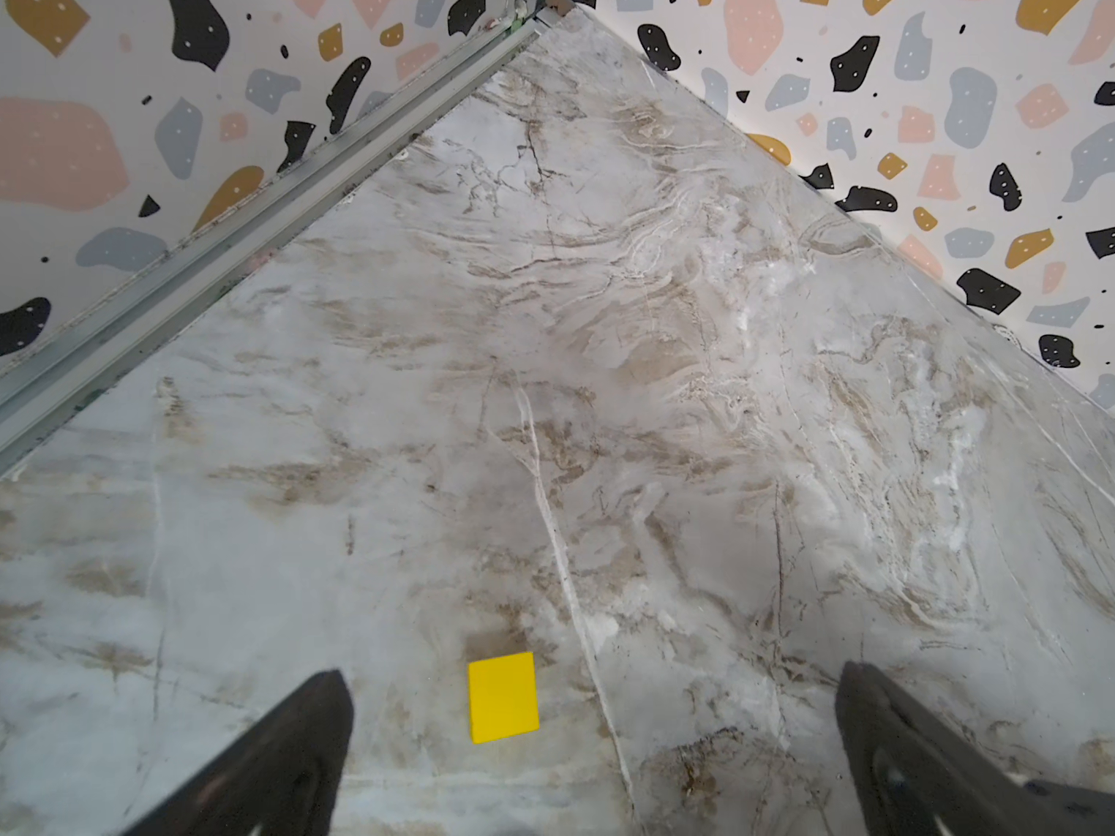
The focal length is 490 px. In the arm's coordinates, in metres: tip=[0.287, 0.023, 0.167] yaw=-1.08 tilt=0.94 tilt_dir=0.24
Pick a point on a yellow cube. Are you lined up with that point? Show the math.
Yellow cube: pixel (501, 679)
Spot straight below the gripper: (485, 685)
Offset right in the image ≈ 0.007 m
Offset up in the image ≈ 0.002 m
Image right, in the arm's axes = (cos(yaw), sin(yaw)) = (cos(-1.08), sin(-1.08)) = (0.471, -0.882)
Image up, in the arm's axes = (-sin(yaw), cos(yaw)) = (0.882, 0.471)
Move = offset right × image right + offset up × image up = 0.007 × (0.471, -0.882) + 0.002 × (0.882, 0.471) = (0.005, -0.005) m
Target = tip + move = (0.287, 0.023) + (0.005, -0.005) = (0.292, 0.018) m
Length of the move = √(0.005² + (-0.005)²) = 0.007 m
Lined up (within 0.02 m)? 0.007 < 0.02, so yes
